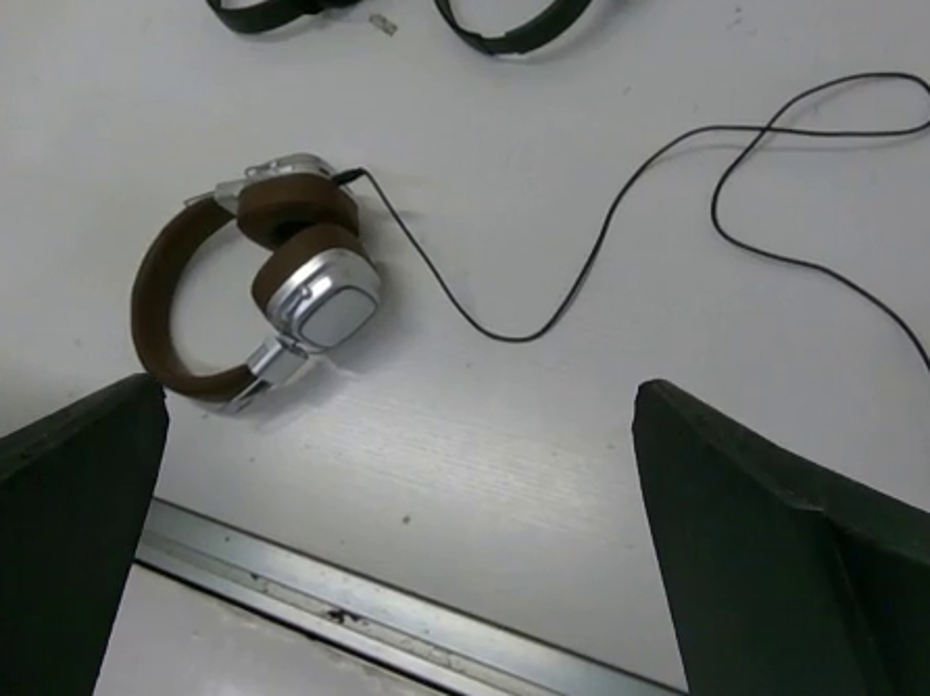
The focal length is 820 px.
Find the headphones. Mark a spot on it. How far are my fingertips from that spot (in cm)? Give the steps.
Where the fingertips would meet: pixel (394, 397), depth ~ 14.9 cm
Headphones: pixel (317, 286), depth ~ 48.4 cm
Forward = object depth - fingertip depth = 48.4 - 14.9 = 33.5 cm
Right of the fingertips ~ -5.8 cm
Down from the fingertips ~ -2.2 cm
Distance = sqrt(forward**2 + right**2 + down**2) = sqrt(33.5**2 + (-5.8)**2 + (-2.2)**2) = 34.1 cm
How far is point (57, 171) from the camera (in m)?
0.69
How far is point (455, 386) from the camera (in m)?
0.50
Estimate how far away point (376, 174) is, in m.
0.58
